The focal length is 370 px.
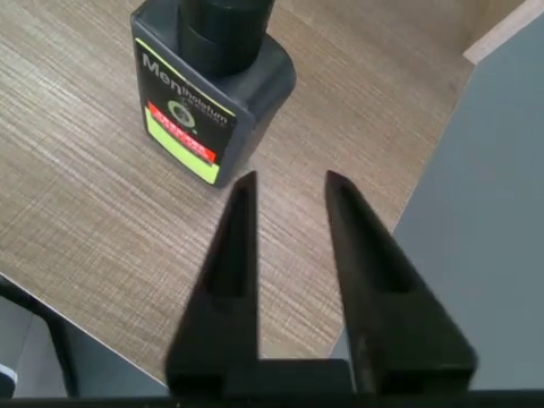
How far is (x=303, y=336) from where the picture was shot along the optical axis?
0.737 feet

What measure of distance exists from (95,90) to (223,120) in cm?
12.8

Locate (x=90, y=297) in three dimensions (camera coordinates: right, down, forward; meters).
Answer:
(-0.098, 0.051, 0.196)

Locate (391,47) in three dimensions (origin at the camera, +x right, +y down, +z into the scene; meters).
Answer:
(0.102, -0.134, 0.318)

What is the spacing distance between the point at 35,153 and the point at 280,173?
15.0 centimetres

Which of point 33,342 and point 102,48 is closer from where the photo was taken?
point 102,48

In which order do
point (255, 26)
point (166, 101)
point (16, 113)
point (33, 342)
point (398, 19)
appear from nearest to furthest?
1. point (255, 26)
2. point (166, 101)
3. point (16, 113)
4. point (398, 19)
5. point (33, 342)

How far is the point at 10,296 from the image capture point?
0.69 m

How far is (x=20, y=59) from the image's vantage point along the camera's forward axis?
22.4 centimetres

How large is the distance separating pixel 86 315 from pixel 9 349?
1.878 feet

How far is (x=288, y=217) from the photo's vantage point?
0.803 ft

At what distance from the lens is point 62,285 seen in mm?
194

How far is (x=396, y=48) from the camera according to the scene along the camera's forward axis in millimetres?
320

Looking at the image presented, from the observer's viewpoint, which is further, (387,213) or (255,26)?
(387,213)

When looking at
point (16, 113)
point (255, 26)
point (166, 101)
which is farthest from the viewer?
point (16, 113)

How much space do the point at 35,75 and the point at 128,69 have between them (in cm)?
5.6

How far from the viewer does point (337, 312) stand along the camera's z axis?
235mm

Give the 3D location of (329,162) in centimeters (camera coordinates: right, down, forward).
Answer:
(4.1, -3.0, 26.6)

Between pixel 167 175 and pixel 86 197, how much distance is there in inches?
1.89

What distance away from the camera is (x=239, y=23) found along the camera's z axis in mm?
111

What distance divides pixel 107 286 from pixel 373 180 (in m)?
0.19

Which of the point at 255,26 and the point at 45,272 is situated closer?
the point at 255,26

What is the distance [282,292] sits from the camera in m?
0.23
